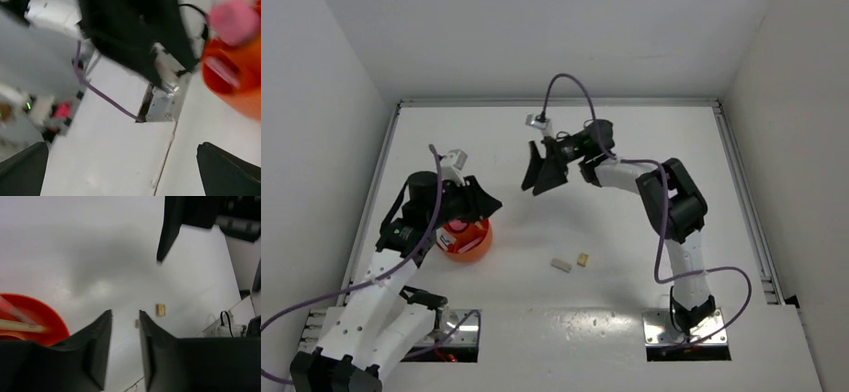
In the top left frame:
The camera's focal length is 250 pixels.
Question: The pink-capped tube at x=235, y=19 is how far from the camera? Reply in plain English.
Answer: The depth of the pink-capped tube at x=235, y=19 is 0.261 meters.

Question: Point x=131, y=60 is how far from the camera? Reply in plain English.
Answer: The depth of point x=131, y=60 is 0.215 meters.

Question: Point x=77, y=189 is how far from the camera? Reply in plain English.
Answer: The depth of point x=77, y=189 is 0.640 meters.

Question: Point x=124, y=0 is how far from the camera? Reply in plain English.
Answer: The depth of point x=124, y=0 is 0.185 meters.

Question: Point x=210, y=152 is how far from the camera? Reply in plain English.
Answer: The depth of point x=210, y=152 is 0.127 meters.

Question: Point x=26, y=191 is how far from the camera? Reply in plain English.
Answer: The depth of point x=26, y=191 is 0.112 meters.

